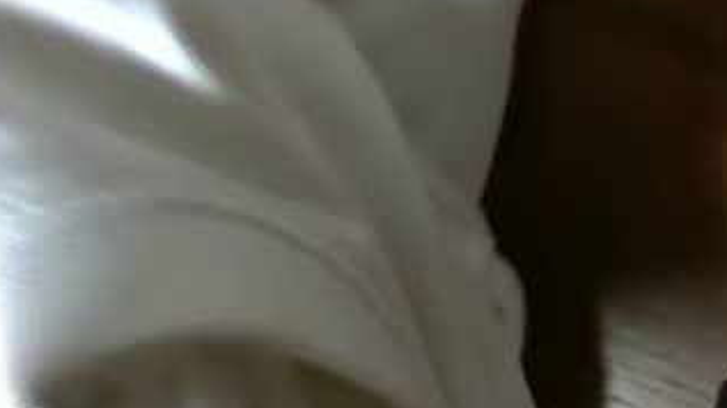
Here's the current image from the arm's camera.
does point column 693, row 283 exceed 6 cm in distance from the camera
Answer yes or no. yes
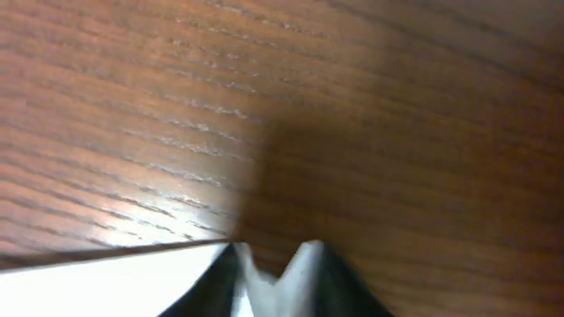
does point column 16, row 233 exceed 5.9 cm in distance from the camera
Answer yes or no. yes
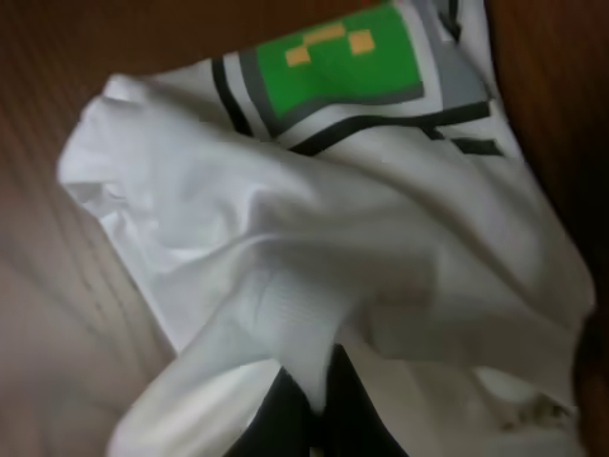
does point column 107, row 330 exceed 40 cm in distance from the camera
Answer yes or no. no
